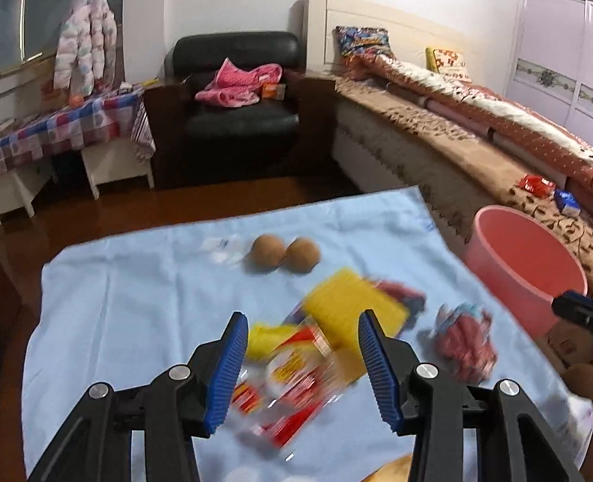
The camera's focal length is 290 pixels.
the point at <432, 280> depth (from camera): 12 inches
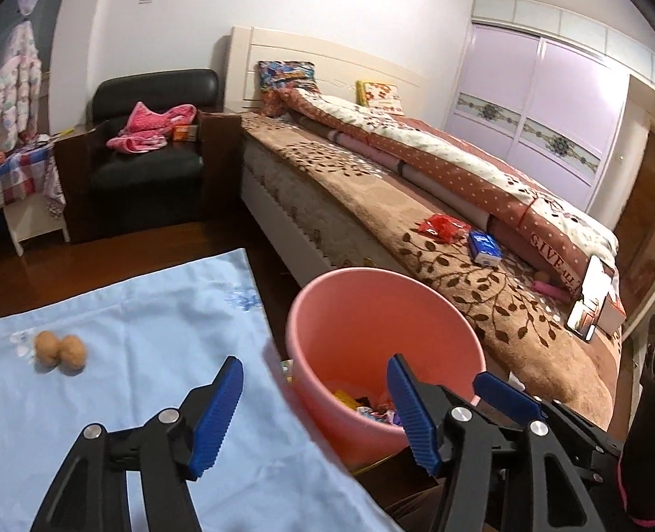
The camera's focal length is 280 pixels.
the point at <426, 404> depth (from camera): 3 inches
